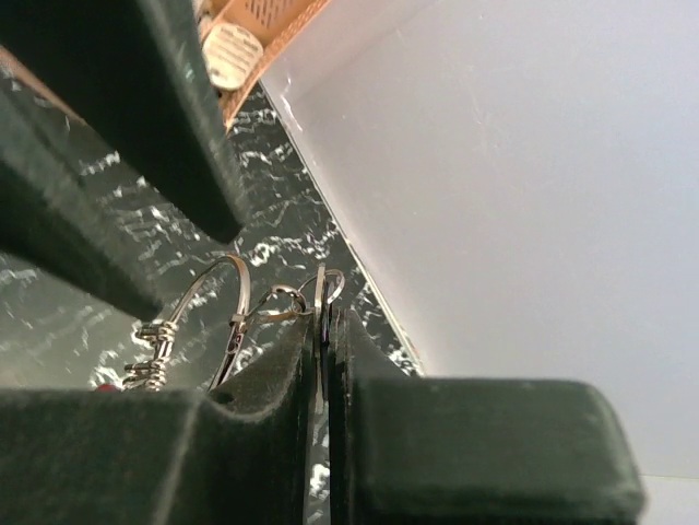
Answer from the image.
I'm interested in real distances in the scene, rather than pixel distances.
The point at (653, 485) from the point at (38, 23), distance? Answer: 87.3cm
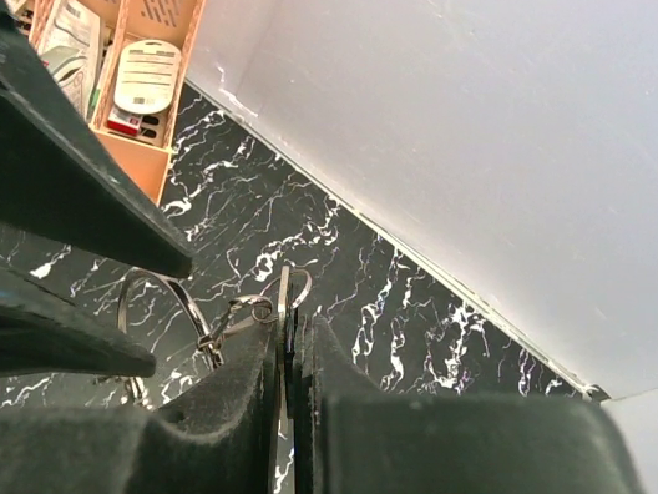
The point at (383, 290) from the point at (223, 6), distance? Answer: 44.4cm
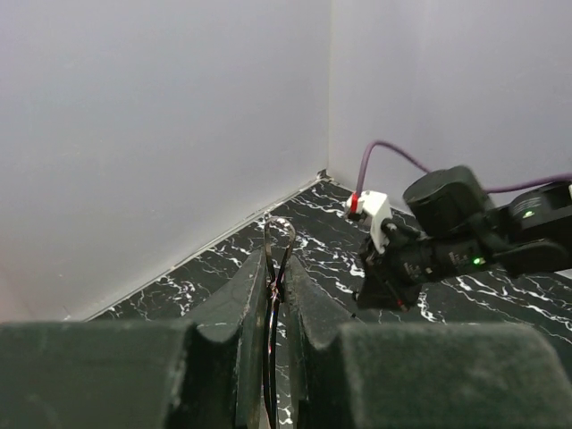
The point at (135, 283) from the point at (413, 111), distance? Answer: 68.7cm
